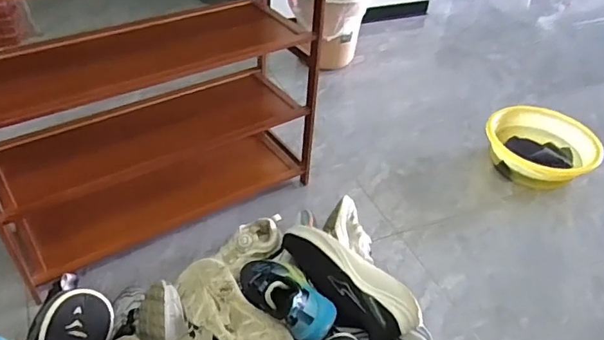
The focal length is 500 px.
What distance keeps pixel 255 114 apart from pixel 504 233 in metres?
0.670

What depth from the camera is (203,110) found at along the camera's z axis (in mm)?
1173

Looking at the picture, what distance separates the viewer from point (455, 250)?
1.118 meters

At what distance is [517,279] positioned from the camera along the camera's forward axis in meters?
1.062

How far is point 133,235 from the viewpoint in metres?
1.116

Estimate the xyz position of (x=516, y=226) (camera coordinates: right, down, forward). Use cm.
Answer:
(53.1, 14.0, 122.4)

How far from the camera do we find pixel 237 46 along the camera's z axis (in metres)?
1.034

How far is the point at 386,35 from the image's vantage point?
1777 mm

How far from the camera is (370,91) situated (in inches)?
64.94

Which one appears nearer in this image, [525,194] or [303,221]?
[303,221]

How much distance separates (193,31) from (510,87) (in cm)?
119.8

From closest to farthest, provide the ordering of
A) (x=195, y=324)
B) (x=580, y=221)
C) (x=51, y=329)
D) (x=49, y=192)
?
(x=51, y=329) < (x=195, y=324) < (x=49, y=192) < (x=580, y=221)

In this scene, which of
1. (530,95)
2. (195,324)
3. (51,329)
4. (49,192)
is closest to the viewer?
(51,329)

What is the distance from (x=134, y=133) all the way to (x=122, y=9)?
1245mm

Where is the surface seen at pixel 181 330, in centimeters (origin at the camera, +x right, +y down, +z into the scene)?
(-19.7, 26.1, 80.0)

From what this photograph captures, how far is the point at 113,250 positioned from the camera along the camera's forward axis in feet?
3.568

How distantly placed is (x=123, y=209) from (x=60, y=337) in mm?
414

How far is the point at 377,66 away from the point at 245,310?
1.145m

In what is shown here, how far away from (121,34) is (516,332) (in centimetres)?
98.2

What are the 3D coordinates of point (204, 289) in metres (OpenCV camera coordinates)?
(-0.179, 0.220, 0.907)

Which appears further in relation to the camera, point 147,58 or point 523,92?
point 523,92

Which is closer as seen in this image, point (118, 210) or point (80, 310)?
point (80, 310)

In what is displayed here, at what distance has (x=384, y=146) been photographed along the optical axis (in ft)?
4.732
